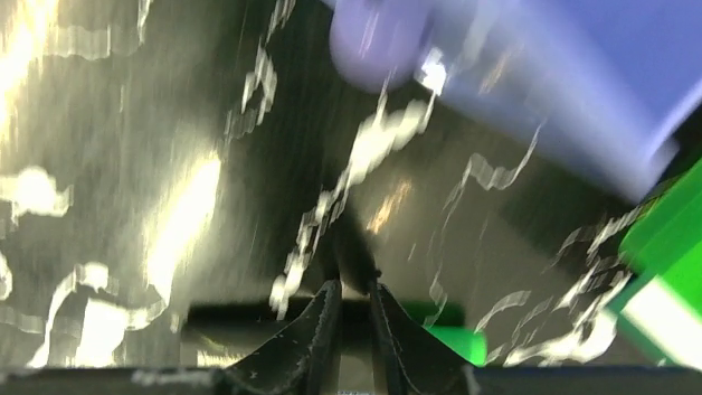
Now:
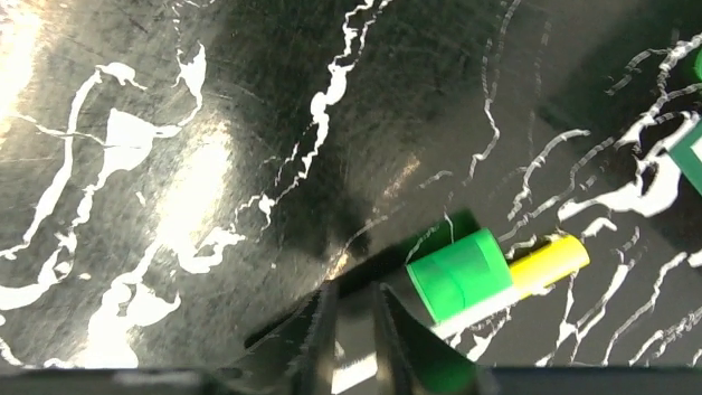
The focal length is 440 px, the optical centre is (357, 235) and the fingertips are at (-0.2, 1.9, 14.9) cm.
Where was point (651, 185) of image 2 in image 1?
[588, 334]
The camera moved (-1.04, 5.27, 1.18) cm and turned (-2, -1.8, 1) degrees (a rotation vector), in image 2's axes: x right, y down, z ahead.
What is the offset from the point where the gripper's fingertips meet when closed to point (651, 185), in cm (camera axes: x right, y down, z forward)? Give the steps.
In image 1: (588, 334)
Lens distortion: small
Corrected for the turn = (588, 334) rotated by (2, 1.8, -1) degrees = (606, 315)
Shift in y = 315 - 185 = 130 px
Pixels from centre = 315 - 235 = 80 px
Depth = (focal length * move down - pixels from centre * move ahead) / shift = (440 * 5.27 - 80 * 1.18) / 130 = (2318.8 - 94.4) / 130 = 2224.4 / 130 = 17.1 cm
Right of the camera ~ 11.6 cm
Down from the camera ~ -2.0 cm
Offset = (right, down, depth) - fingertips = (11.6, -2.0, 17.1) - (-0.2, 1.9, 14.9) = (11.8, -3.9, 2.2) cm
Is that point where the fingertips would close? no
